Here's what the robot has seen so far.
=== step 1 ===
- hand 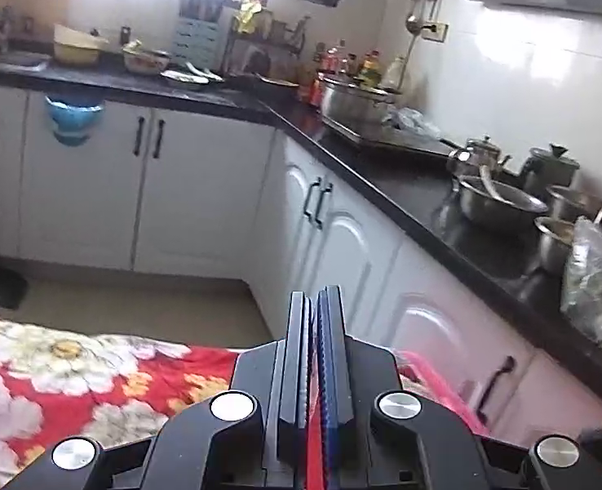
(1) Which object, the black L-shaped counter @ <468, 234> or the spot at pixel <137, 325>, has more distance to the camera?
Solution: spot at pixel <137, 325>
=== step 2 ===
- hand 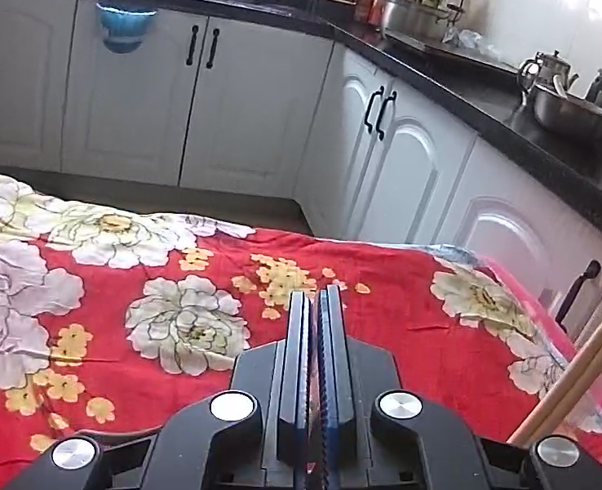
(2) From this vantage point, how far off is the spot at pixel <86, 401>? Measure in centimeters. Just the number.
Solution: 33
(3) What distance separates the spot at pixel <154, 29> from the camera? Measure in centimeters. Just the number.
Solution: 134
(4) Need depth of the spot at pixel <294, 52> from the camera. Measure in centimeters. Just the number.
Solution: 149
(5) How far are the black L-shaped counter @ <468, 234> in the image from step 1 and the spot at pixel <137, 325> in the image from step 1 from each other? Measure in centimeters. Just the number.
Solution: 110
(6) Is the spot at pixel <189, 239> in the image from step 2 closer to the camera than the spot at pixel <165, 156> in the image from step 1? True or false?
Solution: True
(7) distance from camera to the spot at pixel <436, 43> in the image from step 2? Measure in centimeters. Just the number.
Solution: 142
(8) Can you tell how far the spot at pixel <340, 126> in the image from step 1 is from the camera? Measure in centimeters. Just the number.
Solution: 137
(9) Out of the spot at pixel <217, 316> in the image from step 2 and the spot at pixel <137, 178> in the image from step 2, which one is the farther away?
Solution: spot at pixel <137, 178> in the image from step 2
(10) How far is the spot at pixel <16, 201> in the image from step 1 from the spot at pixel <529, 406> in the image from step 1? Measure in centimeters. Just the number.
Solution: 152
